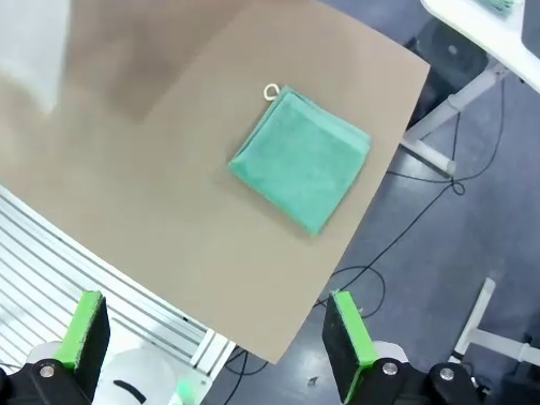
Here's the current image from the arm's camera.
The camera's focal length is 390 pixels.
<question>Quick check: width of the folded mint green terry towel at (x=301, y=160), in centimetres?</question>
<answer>17.4 centimetres.</answer>
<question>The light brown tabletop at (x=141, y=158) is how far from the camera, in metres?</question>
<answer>0.630 metres.</answer>
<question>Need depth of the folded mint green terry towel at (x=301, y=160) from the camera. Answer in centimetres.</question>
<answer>58.6 centimetres.</answer>
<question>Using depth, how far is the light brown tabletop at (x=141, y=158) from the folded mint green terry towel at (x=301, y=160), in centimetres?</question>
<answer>25.7 centimetres.</answer>
